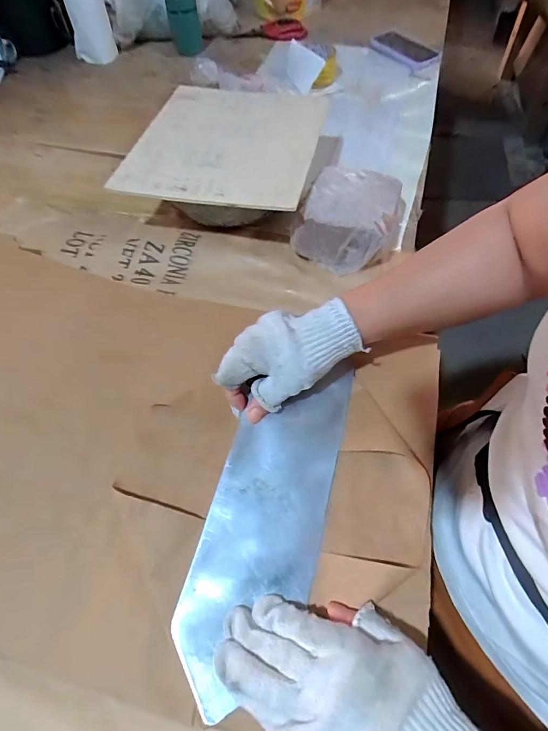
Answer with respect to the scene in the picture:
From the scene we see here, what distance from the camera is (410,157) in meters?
0.66

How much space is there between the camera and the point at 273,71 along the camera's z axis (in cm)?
82.1

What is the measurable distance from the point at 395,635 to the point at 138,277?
0.49 m

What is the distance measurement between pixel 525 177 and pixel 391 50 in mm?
1055

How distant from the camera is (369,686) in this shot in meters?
0.23

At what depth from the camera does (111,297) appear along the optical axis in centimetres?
48.2

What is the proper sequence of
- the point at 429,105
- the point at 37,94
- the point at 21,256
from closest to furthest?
the point at 21,256 < the point at 429,105 < the point at 37,94

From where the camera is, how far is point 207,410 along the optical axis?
399 mm

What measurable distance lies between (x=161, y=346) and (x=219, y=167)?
25.7 cm

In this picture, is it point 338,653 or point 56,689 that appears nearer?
point 338,653

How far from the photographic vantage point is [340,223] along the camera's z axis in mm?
486

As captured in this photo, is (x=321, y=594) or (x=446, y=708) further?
(x=321, y=594)

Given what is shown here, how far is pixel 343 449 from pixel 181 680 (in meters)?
0.22

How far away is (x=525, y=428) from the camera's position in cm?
26.5

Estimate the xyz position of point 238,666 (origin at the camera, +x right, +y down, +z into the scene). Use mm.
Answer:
(-24, 206, 259)

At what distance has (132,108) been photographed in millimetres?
825

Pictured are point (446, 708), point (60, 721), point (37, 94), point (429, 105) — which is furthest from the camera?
point (37, 94)

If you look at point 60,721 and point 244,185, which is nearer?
point 60,721

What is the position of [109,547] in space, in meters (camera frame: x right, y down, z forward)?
(-0.136, 0.151, 0.322)

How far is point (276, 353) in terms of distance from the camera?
0.35 m

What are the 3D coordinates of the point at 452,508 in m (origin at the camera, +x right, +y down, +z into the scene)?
(0.160, 0.128, 0.343)

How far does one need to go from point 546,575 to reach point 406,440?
0.15 m

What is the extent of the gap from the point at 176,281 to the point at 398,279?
11.64 inches
